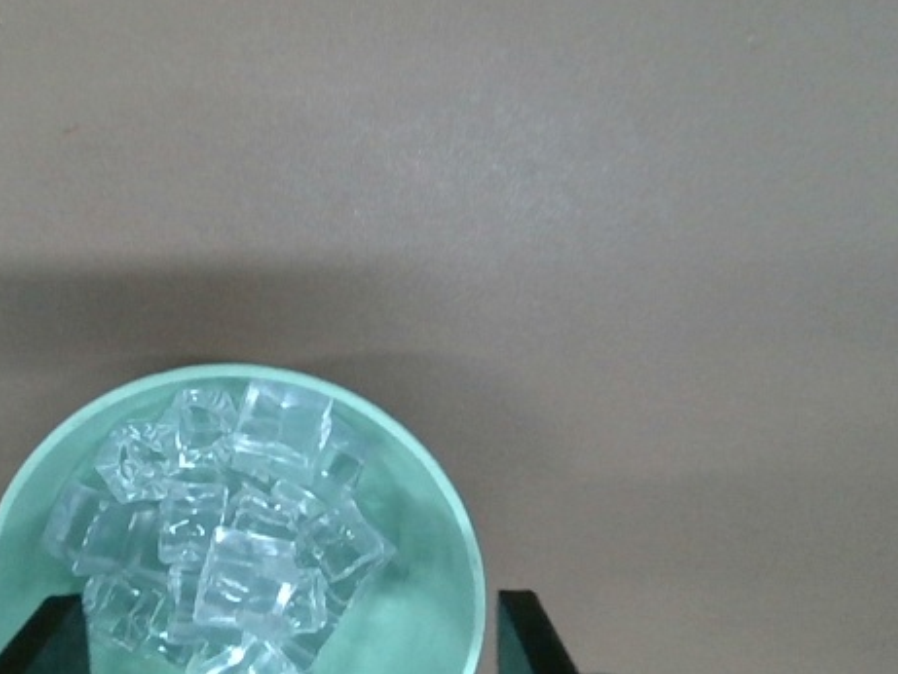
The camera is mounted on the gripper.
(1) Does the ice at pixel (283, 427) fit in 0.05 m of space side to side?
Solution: Yes
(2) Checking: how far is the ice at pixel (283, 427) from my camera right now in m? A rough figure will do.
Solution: Around 0.22 m
